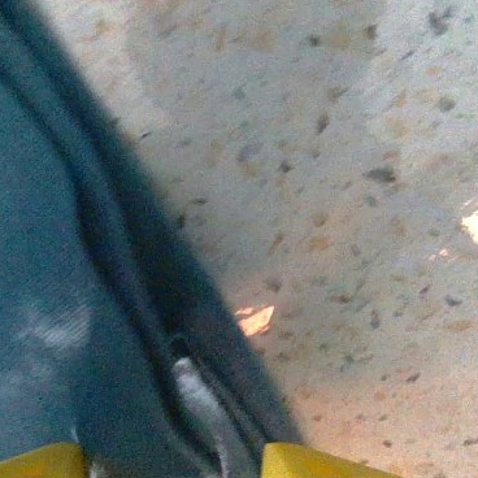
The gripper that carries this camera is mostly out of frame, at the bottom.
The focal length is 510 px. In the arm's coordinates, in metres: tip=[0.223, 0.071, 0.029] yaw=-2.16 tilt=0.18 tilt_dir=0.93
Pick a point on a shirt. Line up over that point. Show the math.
Shirt: pixel (138, 463)
Going straight down, the gripper lands at: (173, 466)
Error right in the picture ≈ -0.007 m
Error up in the picture ≈ -0.001 m
Picture right, in the arm's axes = (cos(yaw), sin(yaw)) = (cos(-2.16), sin(-2.16)) = (-0.556, -0.831)
Picture up, in the arm's axes = (-sin(yaw), cos(yaw)) = (0.831, -0.556)
Move = error right × picture right + error up × picture up = -0.007 × (-0.556, -0.831) + (-0.001) × (0.831, -0.556) = (0.003, 0.006) m
Target = tip + move = (0.223, 0.071) + (0.003, 0.006) = (0.226, 0.077) m
Distance to move = √(0.003² + 0.006²) = 0.007 m
Already lined up (within 0.02 m)? 0.007 < 0.02, so yes
